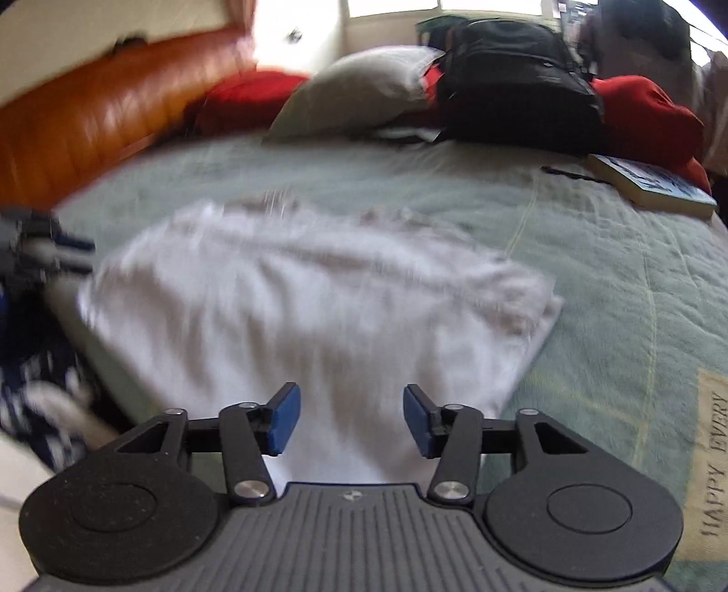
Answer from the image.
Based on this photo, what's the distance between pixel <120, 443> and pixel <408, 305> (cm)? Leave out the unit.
21.1
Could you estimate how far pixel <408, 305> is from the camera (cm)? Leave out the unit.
24.8
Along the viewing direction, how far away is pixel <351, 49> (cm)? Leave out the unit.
216.0
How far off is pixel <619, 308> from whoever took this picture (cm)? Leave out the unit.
22.5
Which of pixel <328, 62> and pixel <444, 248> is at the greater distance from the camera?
pixel <328, 62>
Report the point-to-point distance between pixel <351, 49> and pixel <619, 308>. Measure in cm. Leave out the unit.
289.9
